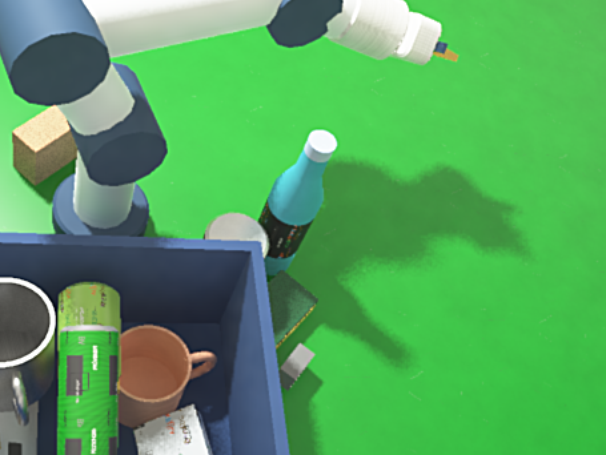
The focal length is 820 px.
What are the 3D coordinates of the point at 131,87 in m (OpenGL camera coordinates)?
(-0.179, 0.146, -0.851)

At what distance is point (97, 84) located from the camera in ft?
2.397

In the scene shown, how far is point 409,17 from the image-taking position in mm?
978

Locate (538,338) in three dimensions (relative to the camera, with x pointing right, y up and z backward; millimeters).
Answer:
(312, -148, -1104)

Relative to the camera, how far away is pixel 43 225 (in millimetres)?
985

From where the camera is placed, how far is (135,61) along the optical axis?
117.4 cm

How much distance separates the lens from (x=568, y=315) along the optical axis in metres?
1.140

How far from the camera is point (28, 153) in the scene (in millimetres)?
972

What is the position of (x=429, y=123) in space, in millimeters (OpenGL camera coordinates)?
(192, 159, -1274)

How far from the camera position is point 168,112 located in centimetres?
114.0

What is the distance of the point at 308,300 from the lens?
1003 mm

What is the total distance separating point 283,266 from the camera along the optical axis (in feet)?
3.376
